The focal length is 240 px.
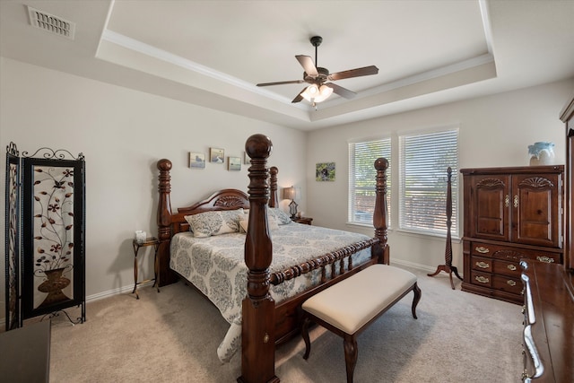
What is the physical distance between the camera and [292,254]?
232 centimetres

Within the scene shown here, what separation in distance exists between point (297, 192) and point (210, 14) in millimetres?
3342

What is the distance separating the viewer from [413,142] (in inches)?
157

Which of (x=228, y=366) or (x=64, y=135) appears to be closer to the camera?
(x=228, y=366)

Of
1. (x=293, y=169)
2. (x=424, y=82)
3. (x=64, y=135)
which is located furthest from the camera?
(x=293, y=169)

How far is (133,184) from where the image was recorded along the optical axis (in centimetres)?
317

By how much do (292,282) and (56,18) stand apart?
2742 millimetres

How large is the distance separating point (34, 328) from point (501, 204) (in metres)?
4.27

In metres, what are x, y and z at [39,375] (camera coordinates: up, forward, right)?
(-0.78, 1.03, -1.05)

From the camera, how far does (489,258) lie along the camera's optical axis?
297 cm

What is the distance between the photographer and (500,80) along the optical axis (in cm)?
281

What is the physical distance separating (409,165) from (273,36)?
2934 millimetres

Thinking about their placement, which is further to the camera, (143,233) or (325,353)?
(143,233)

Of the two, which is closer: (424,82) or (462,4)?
(462,4)

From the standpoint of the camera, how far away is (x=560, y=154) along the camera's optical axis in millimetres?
2797

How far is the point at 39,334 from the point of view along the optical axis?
4.27 ft

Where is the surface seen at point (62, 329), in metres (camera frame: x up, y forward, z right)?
(-1.30, 2.29, -2.11)

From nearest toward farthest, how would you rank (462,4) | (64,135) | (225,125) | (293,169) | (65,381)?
(65,381) → (462,4) → (64,135) → (225,125) → (293,169)

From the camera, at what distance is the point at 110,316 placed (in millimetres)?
2551

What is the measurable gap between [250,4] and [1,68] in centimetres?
253

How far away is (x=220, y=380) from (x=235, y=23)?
9.71 feet

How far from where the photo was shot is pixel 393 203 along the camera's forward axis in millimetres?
4262

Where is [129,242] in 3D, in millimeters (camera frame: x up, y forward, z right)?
(-660, 3150, -2032)
